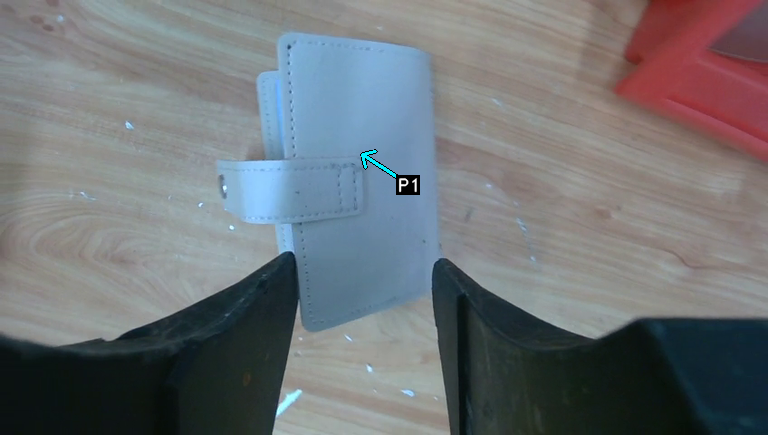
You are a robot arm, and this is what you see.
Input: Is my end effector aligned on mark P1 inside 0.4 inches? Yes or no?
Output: no
